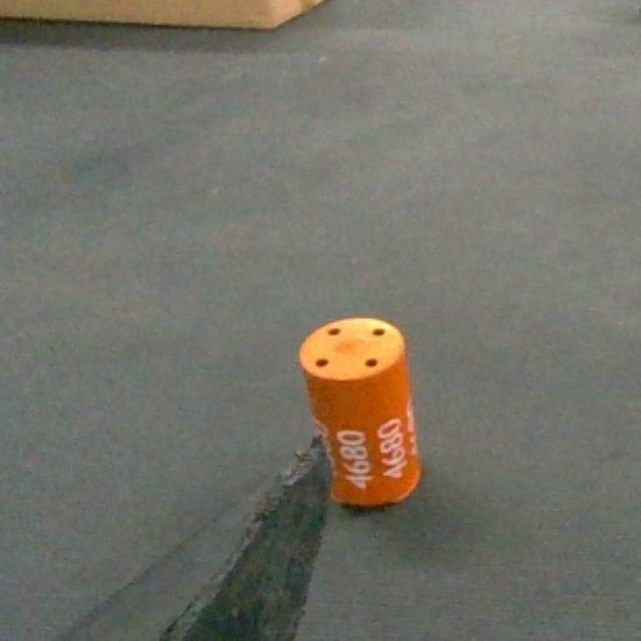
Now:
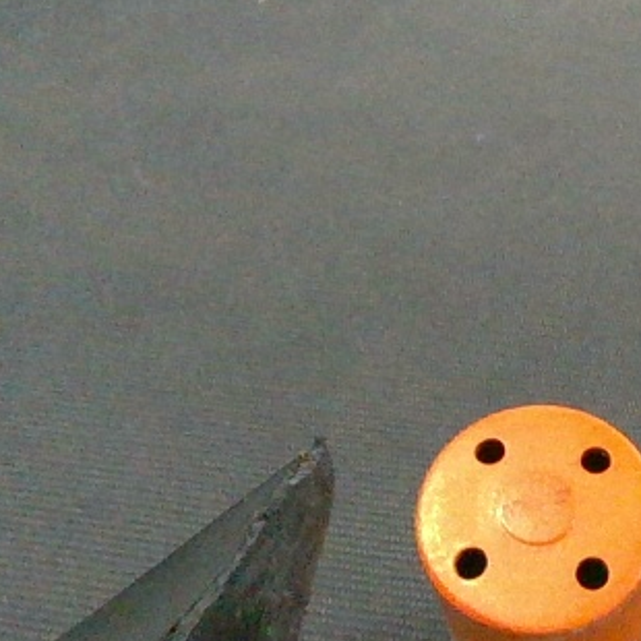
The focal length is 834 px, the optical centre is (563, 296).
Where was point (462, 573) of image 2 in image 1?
[317, 366]
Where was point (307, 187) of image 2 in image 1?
[245, 288]
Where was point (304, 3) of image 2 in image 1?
[243, 192]
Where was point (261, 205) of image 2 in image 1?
[216, 297]
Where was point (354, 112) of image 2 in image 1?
[275, 250]
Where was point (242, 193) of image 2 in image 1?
[204, 292]
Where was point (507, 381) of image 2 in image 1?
hidden
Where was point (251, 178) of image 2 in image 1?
[209, 285]
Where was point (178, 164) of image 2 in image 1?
[163, 279]
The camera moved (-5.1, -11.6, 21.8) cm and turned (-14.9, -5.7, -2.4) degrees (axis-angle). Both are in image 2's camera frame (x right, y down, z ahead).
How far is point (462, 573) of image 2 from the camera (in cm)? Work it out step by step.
In image 1: (317, 366)
Lens distortion: small
Without the rotation = (317, 366) rotated by (14.9, 5.7, 2.4) degrees = (404, 140)
Disparity in y = 140 − 573 = -433 px
Pixels from centre = 140 − 296 = -156 px
Depth = (focal length × move down − pixels from centre × move ahead) ÷ disparity = (834 × (-11.6) − (-156) × 21.8) ÷ (-433) = (-9674.4 − (-3400.8)) ÷ (-433) = -6273.6 ÷ (-433) = 14.5 cm
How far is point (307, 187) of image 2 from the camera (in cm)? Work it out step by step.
In image 1: (245, 288)
Lens distortion: small
Without the rotation = (245, 288) rotated by (14.9, 5.7, 2.4) degrees = (332, 57)
Disparity in y = 57 − 187 = -130 px
Pixels from centre = 57 − 296 = -239 px
Depth = (focal length × move down − pixels from centre × move ahead) ÷ disparity = (834 × (-11.6) − (-239) × 21.8) ÷ (-130) = (-9674.4 − (-5210.2)) ÷ (-130) = -4464.2 ÷ (-130) = 34.3 cm
